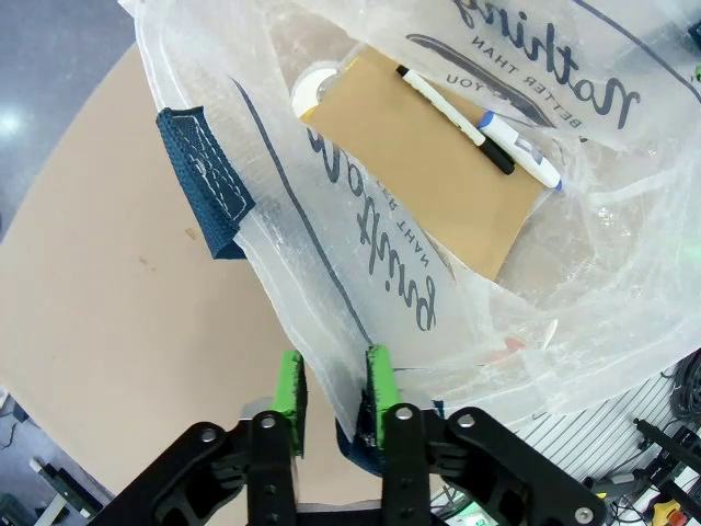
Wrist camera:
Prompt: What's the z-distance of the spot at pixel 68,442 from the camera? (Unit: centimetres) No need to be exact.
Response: 40

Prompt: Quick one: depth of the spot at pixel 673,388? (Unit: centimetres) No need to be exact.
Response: 32

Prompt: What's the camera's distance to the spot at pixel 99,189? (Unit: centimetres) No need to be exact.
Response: 34

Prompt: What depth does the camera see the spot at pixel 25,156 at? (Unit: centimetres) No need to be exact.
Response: 108

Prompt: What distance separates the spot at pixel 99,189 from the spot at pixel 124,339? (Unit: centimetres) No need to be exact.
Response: 16

